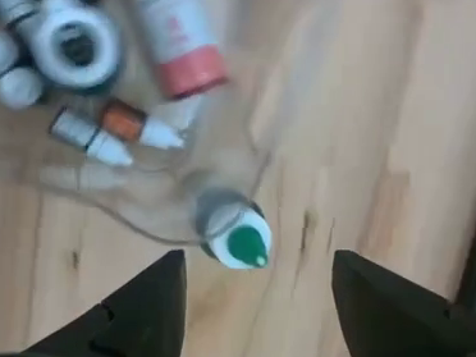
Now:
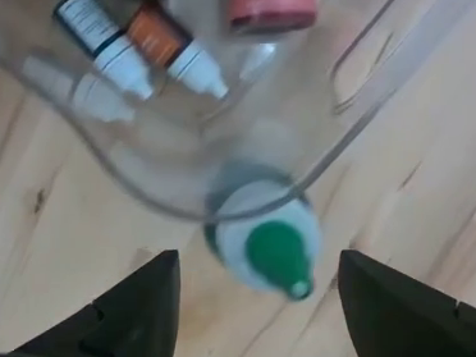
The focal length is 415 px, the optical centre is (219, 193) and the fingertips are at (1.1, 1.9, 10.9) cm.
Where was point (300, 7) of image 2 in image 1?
[214, 76]
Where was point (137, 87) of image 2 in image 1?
[121, 159]
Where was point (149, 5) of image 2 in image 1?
[112, 103]
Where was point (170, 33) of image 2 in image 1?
[133, 117]
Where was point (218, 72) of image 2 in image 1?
[172, 131]
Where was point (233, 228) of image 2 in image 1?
[218, 239]
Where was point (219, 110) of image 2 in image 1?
[182, 155]
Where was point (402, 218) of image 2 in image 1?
[335, 185]
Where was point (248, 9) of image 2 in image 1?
[181, 89]
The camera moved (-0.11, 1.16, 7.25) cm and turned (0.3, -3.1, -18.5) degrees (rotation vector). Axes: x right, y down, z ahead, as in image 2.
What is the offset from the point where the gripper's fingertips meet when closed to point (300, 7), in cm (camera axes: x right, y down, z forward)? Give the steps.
In image 1: (214, 76)
Lens distortion: small
Corrected for the turn = (214, 76) rotated by (-0.3, 3.1, 18.5) degrees = (273, 86)
Shift in y = 86 - 7 = 79 px
Pixels from centre = 86 - 193 = -107 px
Depth = (focal length * move down - pixels from centre * move ahead) / shift = (415 * 1.16 - (-107) * 7.25) / 79 = (481.4 - (-775.75)) / 79 = 1257.15 / 79 = 15.9 cm
Right of the camera = (x - centre x) * depth / focal length = (300 - 219) * 15.9 / 415 = 3.1 cm
Down from the camera = (y - centre y) * depth / focal length = (7 - 193) * 15.9 / 415 = -7.1 cm
From the fingertips = (right, down, depth) - fingertips = (3.1, -7.1, 15.9) - (1.1, 1.9, 10.9) = (2.0, -9.0, 5.0) cm
If I closed now, would that point be between the fingertips? no
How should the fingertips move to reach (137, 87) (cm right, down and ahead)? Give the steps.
In image 1: (121, 159)
Lens distortion: small
Corrected for the turn = (121, 159) rotated by (-0.3, 3.1, 18.5) degrees = (159, 136)
Shift in y = 136 - 87 = 49 px
Pixels from centre = 136 - 193 = -57 px
Depth = (focal length * move down - pixels from centre * move ahead) / shift = (415 * 1.16 - (-57) * 7.25) / 49 = (481.4 - (-413.25)) / 49 = 894.65 / 49 = 18.3 cm
Right of the camera = (x - centre x) * depth / focal length = (137 - 219) * 18.3 / 415 = -3.6 cm
Down from the camera = (y - centre y) * depth / focal length = (87 - 193) * 18.3 / 415 = -4.7 cm
From the fingertips = (right, down, depth) - fingertips = (-3.6, -4.7, 18.3) - (1.1, 1.9, 10.9) = (-4.7, -6.6, 7.4) cm
If I closed now, would that point be between the fingertips? no
